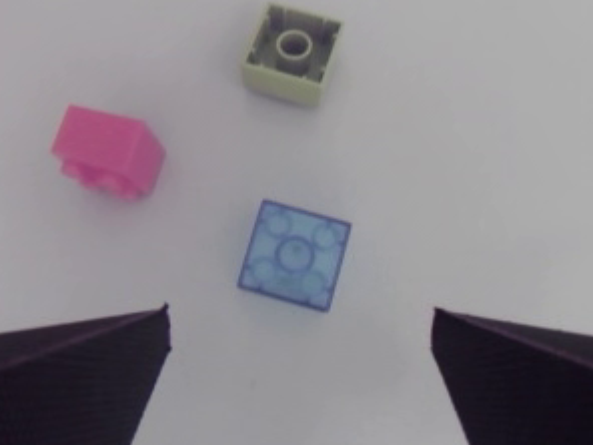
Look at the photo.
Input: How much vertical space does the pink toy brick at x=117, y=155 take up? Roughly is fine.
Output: 31 millimeters
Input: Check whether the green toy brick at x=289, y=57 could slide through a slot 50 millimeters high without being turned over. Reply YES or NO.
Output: YES
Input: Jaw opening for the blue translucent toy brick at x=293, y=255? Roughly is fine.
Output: 31 millimeters
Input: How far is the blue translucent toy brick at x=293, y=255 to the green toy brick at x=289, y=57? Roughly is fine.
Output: 72 millimeters
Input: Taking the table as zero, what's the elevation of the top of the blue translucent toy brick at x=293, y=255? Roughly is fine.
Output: 20 millimeters
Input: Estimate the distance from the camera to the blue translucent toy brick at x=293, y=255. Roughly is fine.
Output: 147 millimeters
